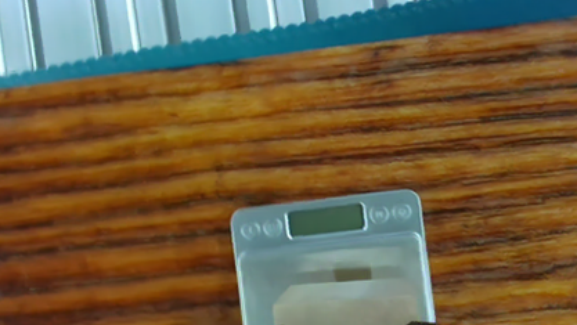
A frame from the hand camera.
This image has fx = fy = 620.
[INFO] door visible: No.
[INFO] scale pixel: (325,221)
